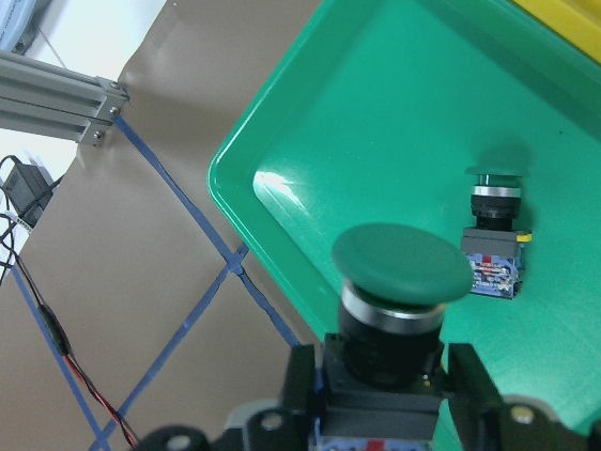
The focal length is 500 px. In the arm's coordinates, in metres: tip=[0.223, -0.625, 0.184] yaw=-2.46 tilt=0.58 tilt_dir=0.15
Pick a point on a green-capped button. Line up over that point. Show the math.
Green-capped button: at (398, 292)
Where the gripper would land: (380, 373)
Offset right in the image ~ 0.021 m
Offset up in the image ~ 0.027 m
Image right, in the arm's axes = (cos(yaw), sin(yaw)) = (cos(-2.46), sin(-2.46)) = (-0.777, -0.630)
Image up, in the arm's axes = (-sin(yaw), cos(yaw)) = (0.630, -0.777)
Move = offset right * image right + offset up * image up = 0.021 * (-0.777, -0.630) + 0.027 * (0.630, -0.777) = (0.001, -0.034) m
Target = tip + move = (0.223, -0.625) + (0.001, -0.034) = (0.224, -0.659) m
Length of the move = sqrt(0.001**2 + (-0.034)**2) = 0.034 m
Lined up already (within 0.02 m)? 0.034 >= 0.02, so no
